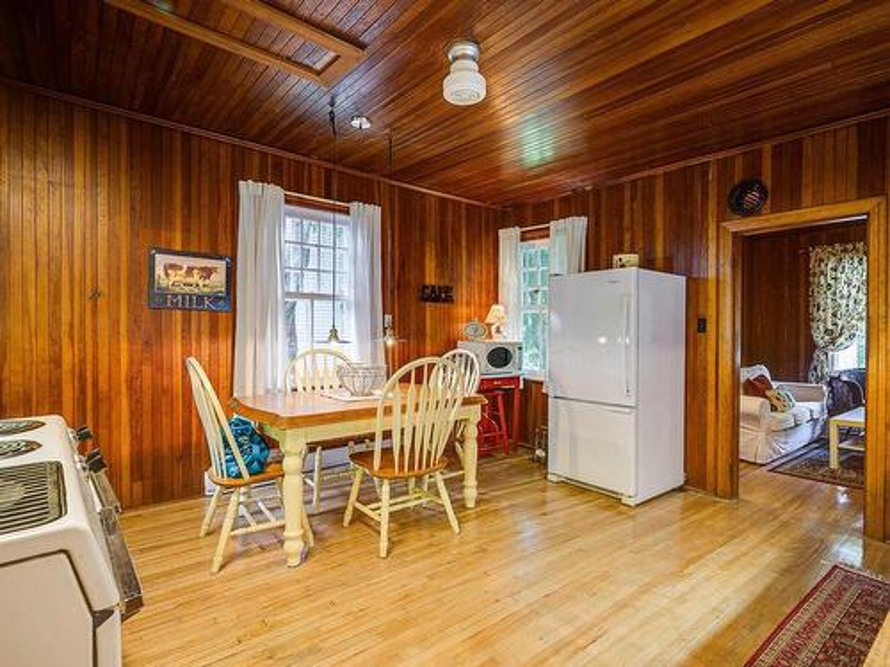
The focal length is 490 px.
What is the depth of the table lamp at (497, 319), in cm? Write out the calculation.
Edge pixels: (498, 303), (493, 340)
Physical size ≈ 37.2 cm
Size in the image = √((498 - 493)² + (340 - 303)²) = 37 px
Depth = focal length × physical size / size in the image = 490 × 37.2 / 37 = 492.6 cm
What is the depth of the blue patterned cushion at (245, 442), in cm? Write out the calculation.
Edge pixels: (238, 415), (238, 478)
Physical size ≈ 34.3 cm
Size in the image = 478 - 415 = 63 px
Depth = focal length × physical size / size in the image = 490 × 34.3 / 63 = 266.8 cm
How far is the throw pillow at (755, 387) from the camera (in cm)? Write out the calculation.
Edge pixels: (742, 386), (772, 386)
Physical size ≈ 30.2 cm
Size in the image = 772 - 742 = 30 px
Depth = focal length × physical size / size in the image = 490 × 30.2 / 30 = 493.3 cm
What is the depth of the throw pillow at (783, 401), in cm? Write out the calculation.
Edge pixels: (770, 402), (796, 402)
Physical size ≈ 25.9 cm
Size in the image = 796 - 770 = 26 px
Depth = focal length × physical size / size in the image = 490 × 25.9 / 26 = 488.1 cm
